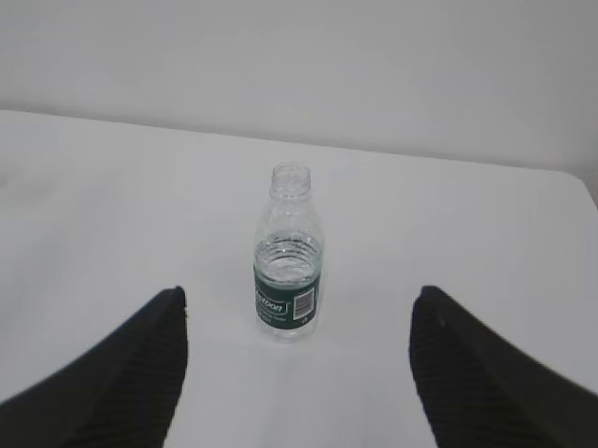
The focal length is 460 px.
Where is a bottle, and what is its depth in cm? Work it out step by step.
Location: (290, 237)
Endpoints: (254, 249), (322, 254)
Size in pixels = √((322 − 254)² + (254 − 249)²) = 68 px
Real size ≈ 5.6 cm
Depth = focal length × real size ÷ size in pixels = 460 × 5.6 ÷ 68 = 37.9 cm
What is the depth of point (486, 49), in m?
0.590
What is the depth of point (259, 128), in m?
0.714
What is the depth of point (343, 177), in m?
0.632
